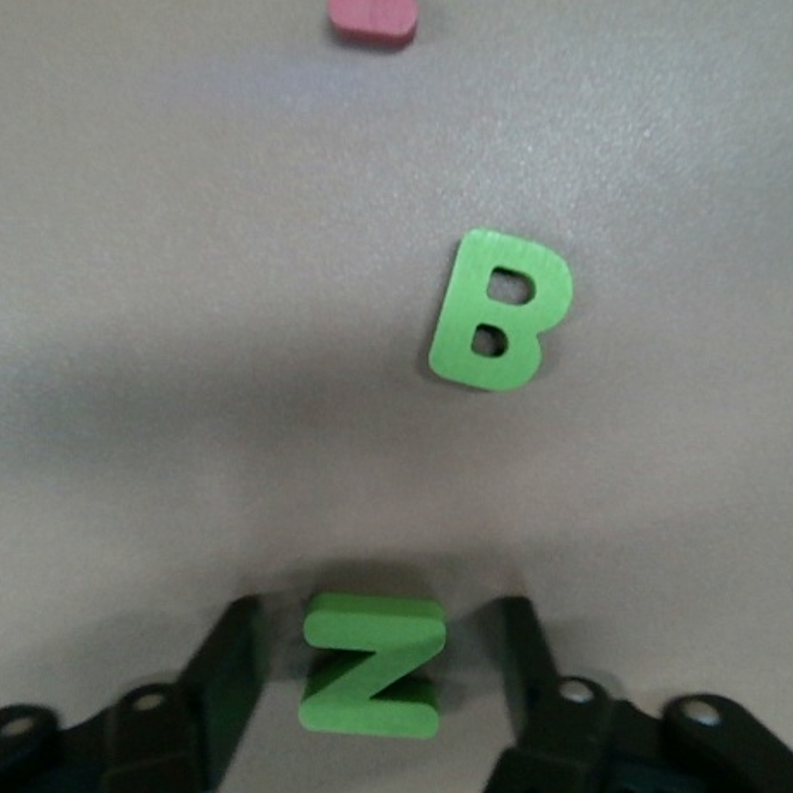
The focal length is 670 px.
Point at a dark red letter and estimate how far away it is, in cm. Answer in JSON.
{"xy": [374, 4], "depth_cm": 12.5}
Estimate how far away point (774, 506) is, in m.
0.146
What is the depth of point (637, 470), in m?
0.145
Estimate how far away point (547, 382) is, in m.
0.143
